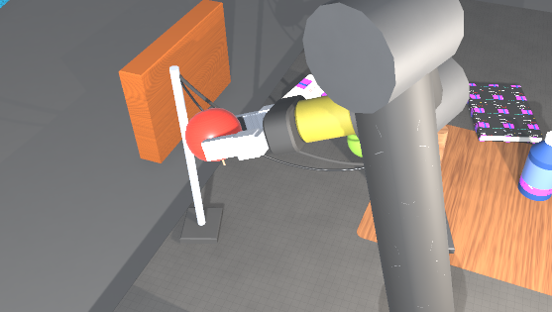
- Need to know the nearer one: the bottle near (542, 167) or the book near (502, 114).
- the bottle
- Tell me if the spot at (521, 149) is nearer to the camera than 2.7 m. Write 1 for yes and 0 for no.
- 1
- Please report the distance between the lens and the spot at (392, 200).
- 0.464 m
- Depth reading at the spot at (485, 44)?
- 1.511 m
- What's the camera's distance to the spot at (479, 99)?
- 1.280 m
